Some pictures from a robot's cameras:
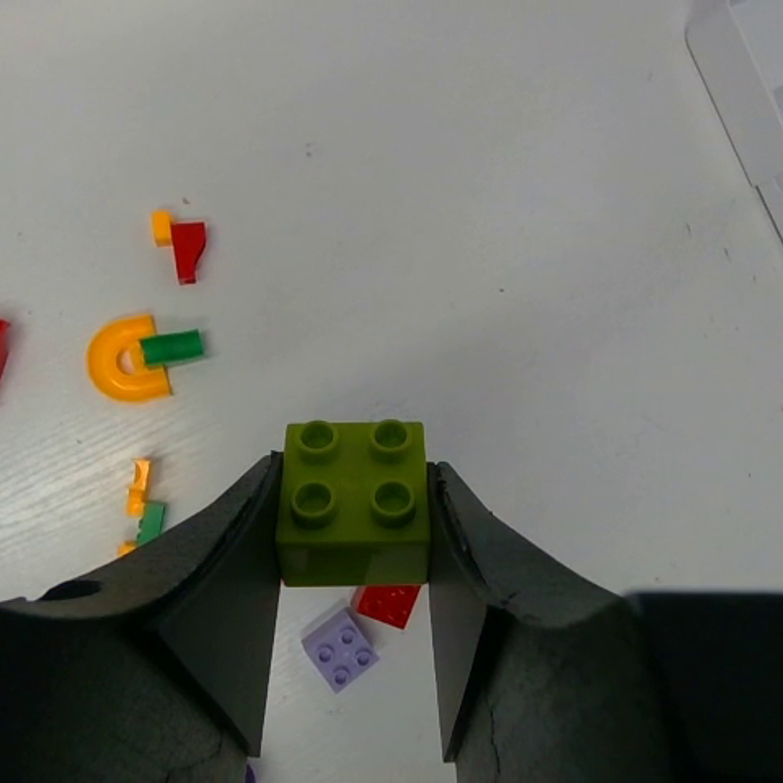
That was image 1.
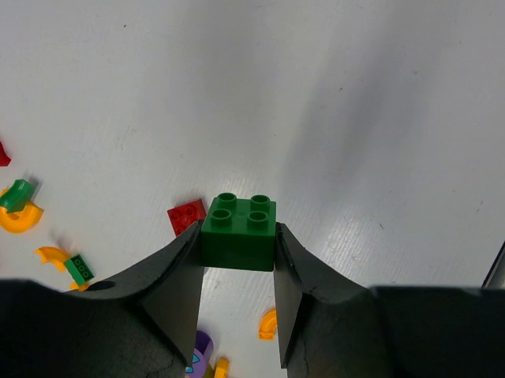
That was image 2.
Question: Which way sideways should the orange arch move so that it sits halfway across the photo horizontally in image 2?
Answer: right

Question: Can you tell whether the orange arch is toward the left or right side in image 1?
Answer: left

